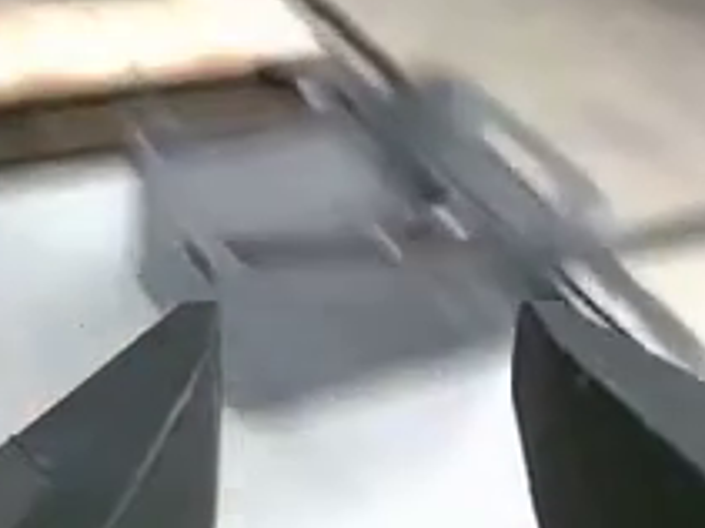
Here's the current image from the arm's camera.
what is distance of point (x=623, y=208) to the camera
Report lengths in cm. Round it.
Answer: 223 centimeters
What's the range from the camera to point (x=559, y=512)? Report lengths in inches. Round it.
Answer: 4 inches
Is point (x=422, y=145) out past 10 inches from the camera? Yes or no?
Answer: yes
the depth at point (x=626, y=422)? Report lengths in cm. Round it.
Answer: 9 centimeters
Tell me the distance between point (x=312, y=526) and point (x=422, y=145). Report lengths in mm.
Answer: 258 millimeters
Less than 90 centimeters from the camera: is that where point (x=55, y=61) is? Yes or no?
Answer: yes
